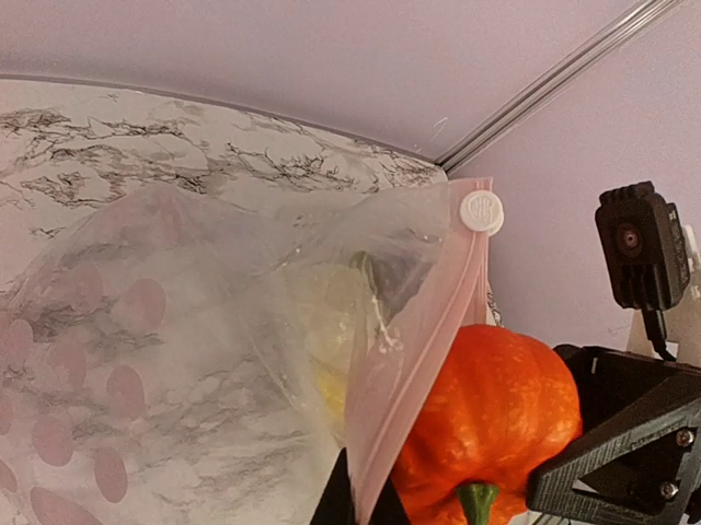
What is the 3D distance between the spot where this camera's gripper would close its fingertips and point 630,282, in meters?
0.133

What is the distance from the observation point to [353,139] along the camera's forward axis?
59.9 centimetres

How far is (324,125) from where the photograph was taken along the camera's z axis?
589mm

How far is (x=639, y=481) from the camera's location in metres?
0.099

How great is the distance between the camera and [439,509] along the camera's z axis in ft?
0.306

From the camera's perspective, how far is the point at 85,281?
0.268m

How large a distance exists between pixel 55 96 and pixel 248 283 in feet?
1.097

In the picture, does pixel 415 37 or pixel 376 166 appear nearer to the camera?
pixel 415 37

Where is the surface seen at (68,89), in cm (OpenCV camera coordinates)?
(-35.0, -21.9, 31.6)

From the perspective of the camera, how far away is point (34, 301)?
0.231 metres

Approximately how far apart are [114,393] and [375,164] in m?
0.505

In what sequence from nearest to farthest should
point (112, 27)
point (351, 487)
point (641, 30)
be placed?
point (351, 487), point (112, 27), point (641, 30)

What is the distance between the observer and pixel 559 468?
85 mm

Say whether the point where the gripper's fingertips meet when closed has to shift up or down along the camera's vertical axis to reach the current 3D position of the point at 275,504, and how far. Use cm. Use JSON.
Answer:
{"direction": "down", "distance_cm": 16.1}

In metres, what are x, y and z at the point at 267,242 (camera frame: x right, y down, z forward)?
(-0.101, -0.031, 0.408)

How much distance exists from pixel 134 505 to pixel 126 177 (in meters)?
0.314

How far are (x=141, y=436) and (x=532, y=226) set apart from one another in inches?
26.56

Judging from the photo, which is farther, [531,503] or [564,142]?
[564,142]

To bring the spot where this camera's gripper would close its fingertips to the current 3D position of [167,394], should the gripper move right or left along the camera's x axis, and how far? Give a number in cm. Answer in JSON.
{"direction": "left", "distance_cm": 16.4}

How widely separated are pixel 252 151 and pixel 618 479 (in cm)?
48.6

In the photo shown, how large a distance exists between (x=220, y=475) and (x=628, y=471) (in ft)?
0.971

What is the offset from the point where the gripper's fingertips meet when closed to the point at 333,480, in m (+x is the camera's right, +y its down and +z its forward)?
(-0.006, -0.006, -0.019)

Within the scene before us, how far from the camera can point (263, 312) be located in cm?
36.8

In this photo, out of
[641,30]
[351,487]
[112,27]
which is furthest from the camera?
[641,30]

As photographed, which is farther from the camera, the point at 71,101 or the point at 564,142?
the point at 564,142

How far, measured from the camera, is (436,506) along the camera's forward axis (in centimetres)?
9.3

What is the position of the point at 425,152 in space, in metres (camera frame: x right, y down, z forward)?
(0.142, -0.244, 0.737)
